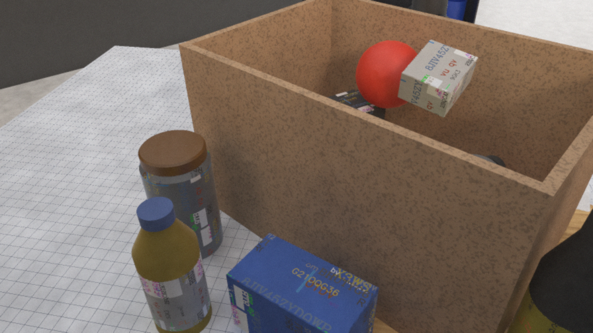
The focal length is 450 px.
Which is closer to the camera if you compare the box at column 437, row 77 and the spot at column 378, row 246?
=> The nearer one is the spot at column 378, row 246.
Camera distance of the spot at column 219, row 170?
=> 54.3 centimetres, roughly.
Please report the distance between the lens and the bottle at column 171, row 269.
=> Approximately 38.1 centimetres.
